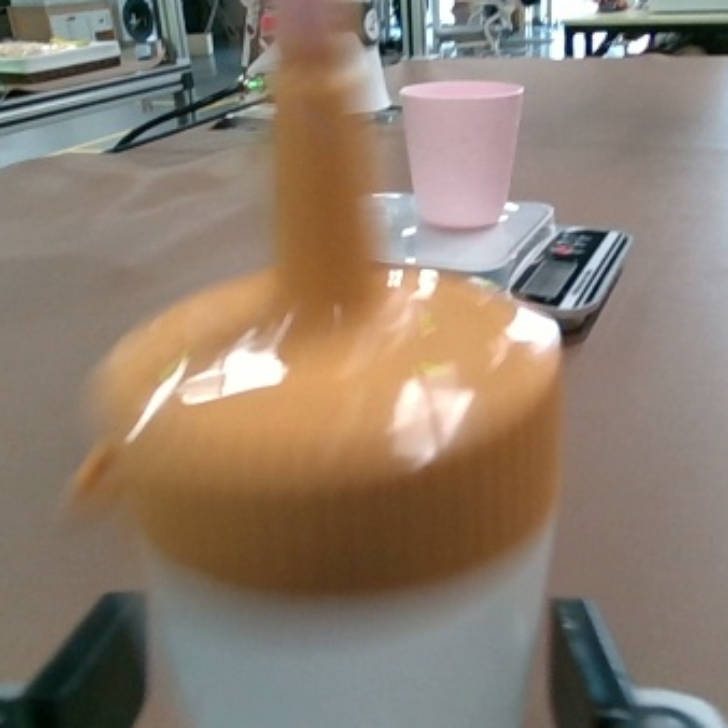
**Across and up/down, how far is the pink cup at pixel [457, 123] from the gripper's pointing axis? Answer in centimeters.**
right 4.3 cm / up 13.8 cm

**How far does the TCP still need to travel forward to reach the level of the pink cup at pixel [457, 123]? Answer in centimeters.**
~34.6 cm

